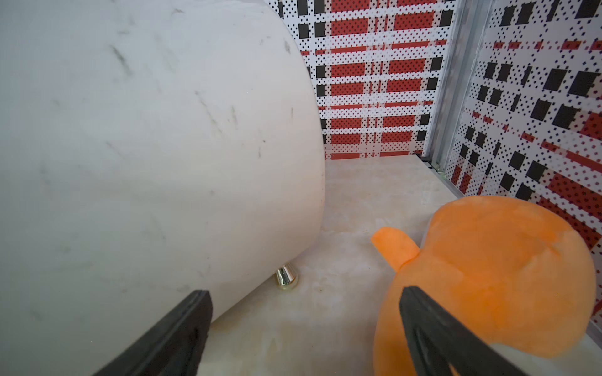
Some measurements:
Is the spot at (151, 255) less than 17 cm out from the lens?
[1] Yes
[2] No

1

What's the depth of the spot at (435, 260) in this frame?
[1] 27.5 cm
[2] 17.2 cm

2

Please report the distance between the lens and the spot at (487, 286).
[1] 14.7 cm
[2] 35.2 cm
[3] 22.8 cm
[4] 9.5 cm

1

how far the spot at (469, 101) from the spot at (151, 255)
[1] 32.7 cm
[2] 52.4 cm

2

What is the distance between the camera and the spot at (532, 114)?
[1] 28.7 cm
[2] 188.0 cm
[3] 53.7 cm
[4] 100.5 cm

1

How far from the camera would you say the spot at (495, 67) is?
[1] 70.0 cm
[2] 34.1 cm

2

